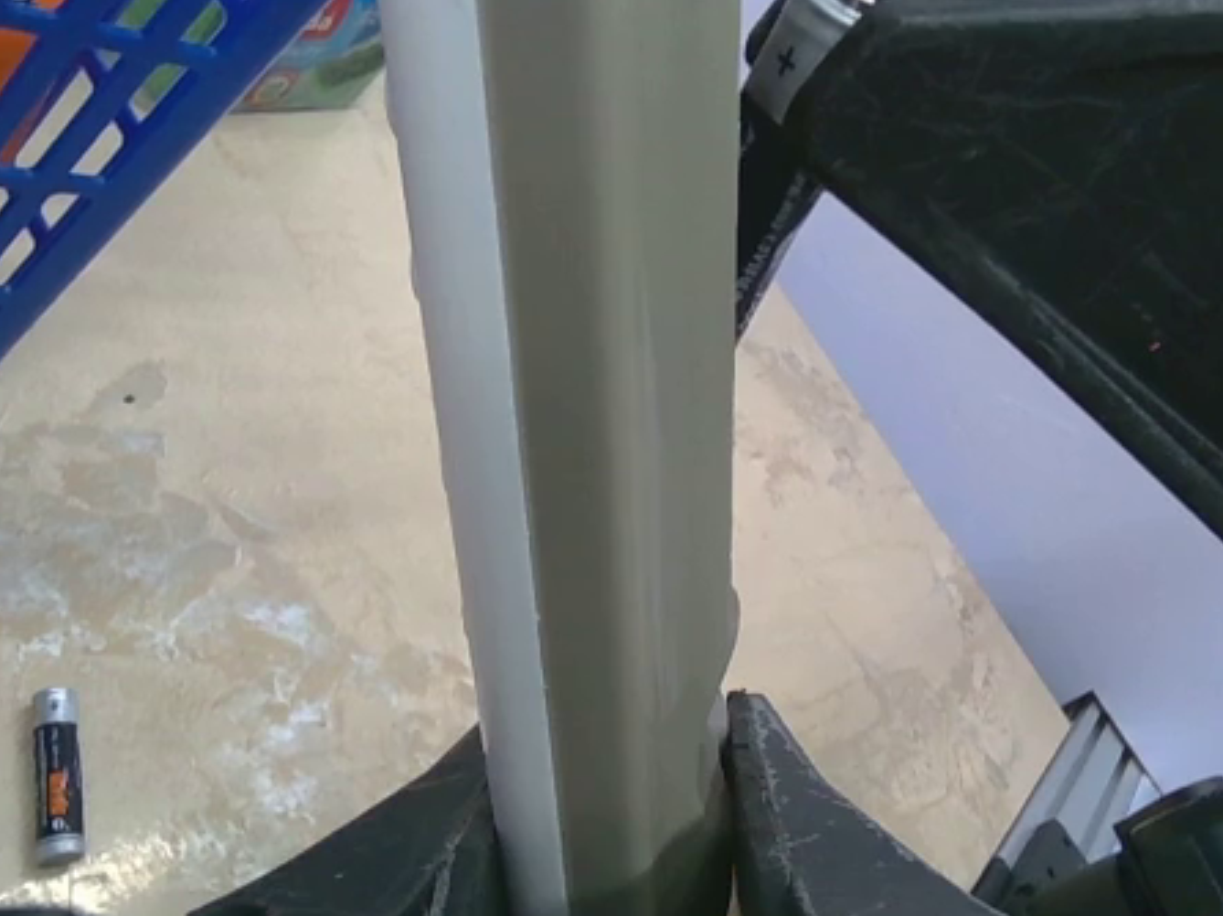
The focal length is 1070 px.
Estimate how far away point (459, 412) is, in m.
0.073
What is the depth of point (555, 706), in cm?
8.4
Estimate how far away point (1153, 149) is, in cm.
8.4
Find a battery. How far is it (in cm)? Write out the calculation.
Pixel: (53, 706)
Edges: (56, 689), (61, 864)
Size in the image = sqrt((61 - 56)^2 + (864 - 689)^2) = 175 px
Actual size ≈ 4.2 cm
Distance from the camera = focal length * actual size / size in the image = 1070 * 4.2 / 175 = 25.7 cm
